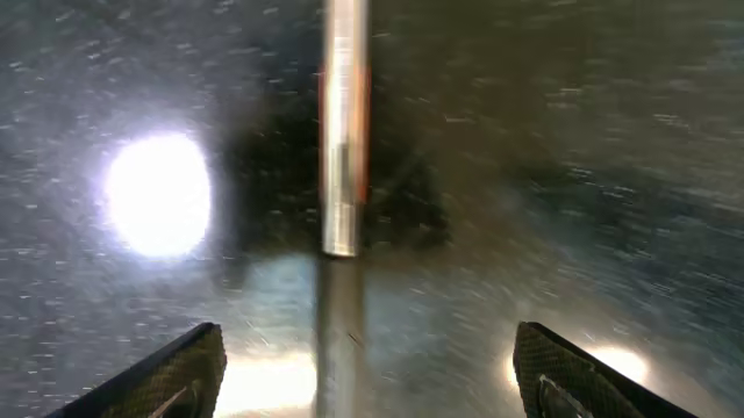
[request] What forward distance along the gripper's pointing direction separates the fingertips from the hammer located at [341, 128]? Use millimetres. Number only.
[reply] 23
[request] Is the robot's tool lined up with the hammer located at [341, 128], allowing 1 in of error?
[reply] Nope
